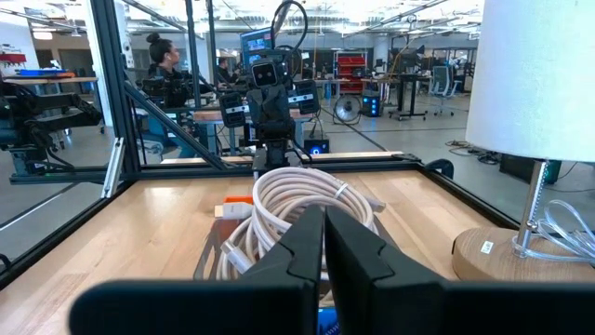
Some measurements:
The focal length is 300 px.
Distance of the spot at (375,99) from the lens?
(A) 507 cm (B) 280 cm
A
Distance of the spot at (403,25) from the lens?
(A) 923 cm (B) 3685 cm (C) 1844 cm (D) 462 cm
D
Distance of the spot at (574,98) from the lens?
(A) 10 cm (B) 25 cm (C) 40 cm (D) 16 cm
B
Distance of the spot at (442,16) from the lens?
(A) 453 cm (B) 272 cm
A
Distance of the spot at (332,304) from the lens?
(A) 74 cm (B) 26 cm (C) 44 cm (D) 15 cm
B
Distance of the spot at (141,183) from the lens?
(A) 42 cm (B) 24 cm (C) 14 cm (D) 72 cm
D
